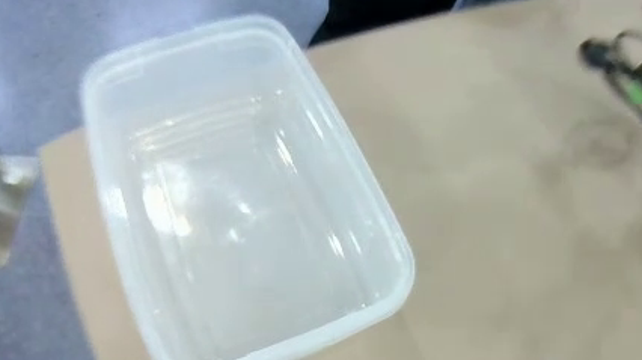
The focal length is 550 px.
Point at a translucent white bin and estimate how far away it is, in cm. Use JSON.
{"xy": [261, 250], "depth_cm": 51.4}
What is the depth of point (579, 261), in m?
0.57
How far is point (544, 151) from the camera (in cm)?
63.7
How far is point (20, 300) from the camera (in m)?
1.31
